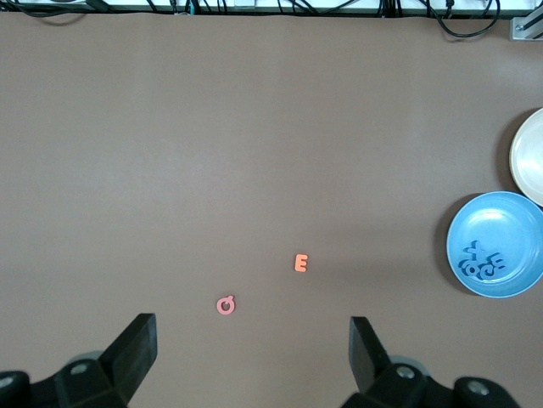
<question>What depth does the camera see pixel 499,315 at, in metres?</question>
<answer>0.634</answer>
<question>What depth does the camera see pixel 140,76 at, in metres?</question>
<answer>0.612</answer>
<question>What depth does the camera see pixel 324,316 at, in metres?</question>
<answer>0.629</answer>
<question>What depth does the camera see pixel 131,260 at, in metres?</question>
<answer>0.621</answer>
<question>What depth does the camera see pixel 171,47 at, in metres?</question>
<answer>0.612</answer>
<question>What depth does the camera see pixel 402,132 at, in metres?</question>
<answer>0.622</answer>
